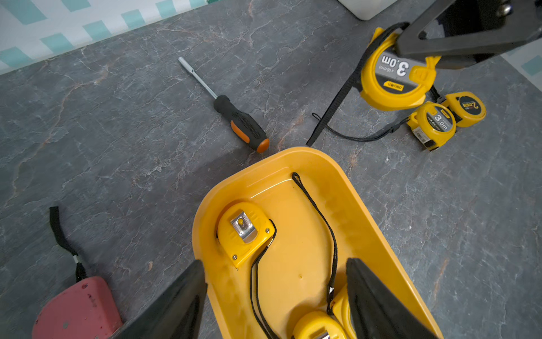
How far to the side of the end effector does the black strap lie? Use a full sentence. The side-to-side move that centers the gripper on the black strap is 20.1 cm left.
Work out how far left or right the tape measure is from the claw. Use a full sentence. Lining my fingers up with the tape measure takes a sideways move of 3.4 cm left.
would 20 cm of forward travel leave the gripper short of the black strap Nope
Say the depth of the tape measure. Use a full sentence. The tape measure has a depth from the camera of 20.8 cm.
